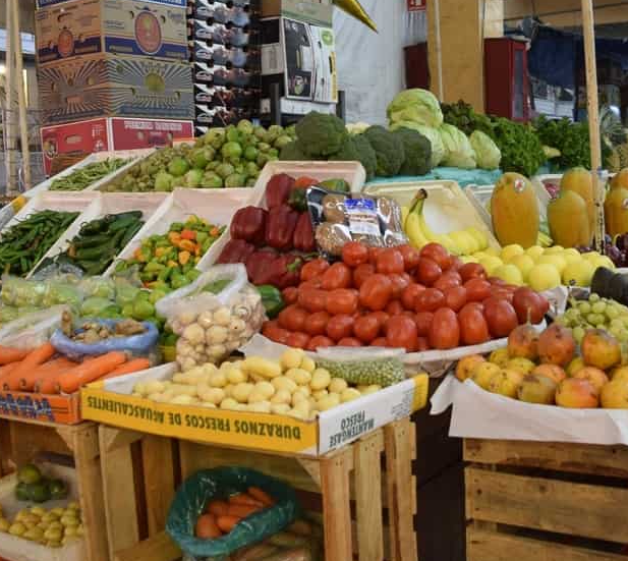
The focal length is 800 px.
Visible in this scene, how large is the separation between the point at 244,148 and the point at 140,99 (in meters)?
1.38

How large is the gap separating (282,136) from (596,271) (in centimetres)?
196

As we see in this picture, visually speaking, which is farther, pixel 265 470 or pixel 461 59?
pixel 461 59

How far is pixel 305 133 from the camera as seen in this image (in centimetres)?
391

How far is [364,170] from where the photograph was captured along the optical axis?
3.77 m

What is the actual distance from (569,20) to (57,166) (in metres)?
14.1

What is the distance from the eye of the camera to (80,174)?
15.5ft

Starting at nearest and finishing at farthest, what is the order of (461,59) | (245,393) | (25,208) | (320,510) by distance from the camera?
(245,393) < (320,510) < (25,208) < (461,59)

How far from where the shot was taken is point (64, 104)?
5.28 metres

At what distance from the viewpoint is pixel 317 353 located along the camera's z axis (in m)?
2.61

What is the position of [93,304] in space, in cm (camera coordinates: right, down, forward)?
(-83, 9, 304)

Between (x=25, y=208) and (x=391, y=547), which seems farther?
(x=25, y=208)

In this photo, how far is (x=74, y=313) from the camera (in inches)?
117

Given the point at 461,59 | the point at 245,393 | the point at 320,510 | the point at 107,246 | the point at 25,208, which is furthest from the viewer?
the point at 461,59

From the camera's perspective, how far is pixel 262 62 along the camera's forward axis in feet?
20.8

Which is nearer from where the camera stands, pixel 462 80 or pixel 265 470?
pixel 265 470

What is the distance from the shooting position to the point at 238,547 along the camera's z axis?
7.17ft

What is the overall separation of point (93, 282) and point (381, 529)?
1770mm

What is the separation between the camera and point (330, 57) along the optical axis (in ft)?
22.5

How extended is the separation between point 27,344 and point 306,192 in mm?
1223

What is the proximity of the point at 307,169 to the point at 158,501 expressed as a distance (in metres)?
1.78

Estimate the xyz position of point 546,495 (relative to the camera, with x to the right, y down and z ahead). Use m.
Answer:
(0.58, 0.54, 2.00)

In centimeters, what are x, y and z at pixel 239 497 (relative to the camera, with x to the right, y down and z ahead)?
(-22, 64, 237)
